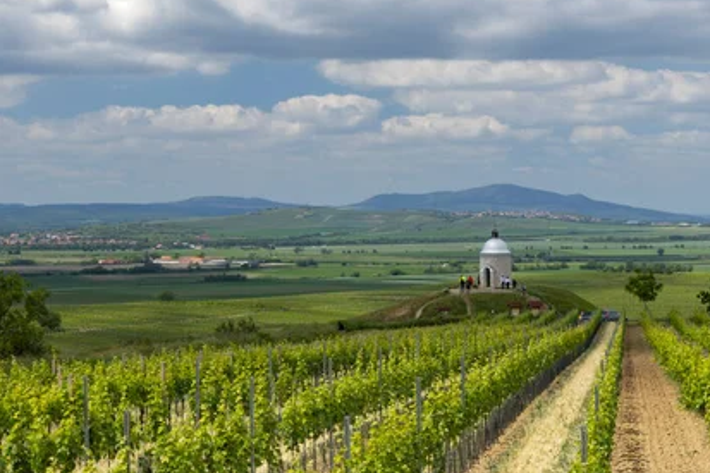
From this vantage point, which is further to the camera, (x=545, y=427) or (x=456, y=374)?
(x=456, y=374)

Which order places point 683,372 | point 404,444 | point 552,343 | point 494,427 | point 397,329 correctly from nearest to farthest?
point 404,444, point 494,427, point 683,372, point 552,343, point 397,329

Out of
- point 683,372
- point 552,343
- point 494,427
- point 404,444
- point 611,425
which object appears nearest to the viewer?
point 404,444

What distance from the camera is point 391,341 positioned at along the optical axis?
53.4 meters

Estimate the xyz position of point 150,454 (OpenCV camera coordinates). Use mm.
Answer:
(-4548, 4853, 23390)

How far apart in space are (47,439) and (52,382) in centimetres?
1233

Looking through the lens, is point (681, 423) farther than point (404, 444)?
Yes

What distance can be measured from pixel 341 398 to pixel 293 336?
39.5 m

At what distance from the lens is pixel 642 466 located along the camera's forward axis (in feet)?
88.1

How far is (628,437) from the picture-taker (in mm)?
31864

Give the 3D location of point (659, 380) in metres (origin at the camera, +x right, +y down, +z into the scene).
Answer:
(13.72, 6.51, 48.54)

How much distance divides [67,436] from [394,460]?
684 centimetres

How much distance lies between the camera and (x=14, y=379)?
107 feet

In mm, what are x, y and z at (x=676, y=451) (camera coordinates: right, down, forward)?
(8641, 5780, 29006)

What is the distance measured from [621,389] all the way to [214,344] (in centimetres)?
2474

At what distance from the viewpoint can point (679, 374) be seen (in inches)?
1614

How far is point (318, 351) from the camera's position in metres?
45.8

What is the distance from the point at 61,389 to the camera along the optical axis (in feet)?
92.0

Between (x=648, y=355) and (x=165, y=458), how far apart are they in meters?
50.4

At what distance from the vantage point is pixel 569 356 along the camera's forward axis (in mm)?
59318

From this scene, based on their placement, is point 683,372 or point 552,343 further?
point 552,343

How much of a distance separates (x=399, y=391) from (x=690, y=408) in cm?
1035

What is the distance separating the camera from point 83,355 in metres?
56.6
